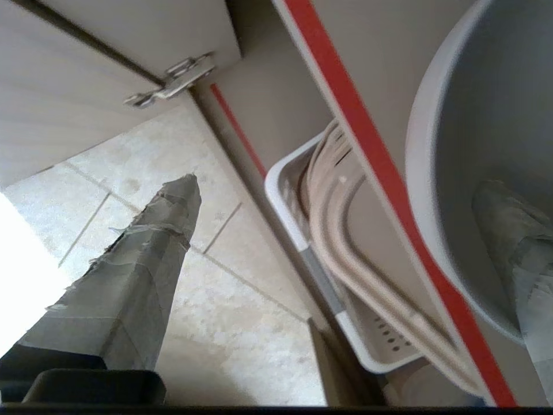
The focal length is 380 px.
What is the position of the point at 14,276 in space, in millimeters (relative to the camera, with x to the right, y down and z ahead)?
(-441, 117, 664)

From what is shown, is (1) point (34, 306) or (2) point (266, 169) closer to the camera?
(2) point (266, 169)

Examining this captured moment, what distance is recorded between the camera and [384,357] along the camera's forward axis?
16.02 inches

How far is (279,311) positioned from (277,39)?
1.493 ft

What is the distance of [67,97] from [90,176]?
311mm

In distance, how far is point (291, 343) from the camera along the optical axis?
2.280ft

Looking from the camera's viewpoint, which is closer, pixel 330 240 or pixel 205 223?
pixel 330 240

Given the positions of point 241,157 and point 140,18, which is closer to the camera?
point 140,18

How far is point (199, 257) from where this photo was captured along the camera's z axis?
0.667 meters

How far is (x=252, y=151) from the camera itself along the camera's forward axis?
0.567 metres

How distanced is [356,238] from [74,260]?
57.2 cm

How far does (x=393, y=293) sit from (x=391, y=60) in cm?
17.1

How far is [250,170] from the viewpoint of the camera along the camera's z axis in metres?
0.571

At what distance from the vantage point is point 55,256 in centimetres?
66.1

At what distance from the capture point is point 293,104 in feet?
1.813

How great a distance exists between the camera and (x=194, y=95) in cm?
52.7

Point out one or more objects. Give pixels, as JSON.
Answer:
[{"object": "dish", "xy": [543, 115]}]

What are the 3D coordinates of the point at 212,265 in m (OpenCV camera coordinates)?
(-0.112, 0.102, 0.669)
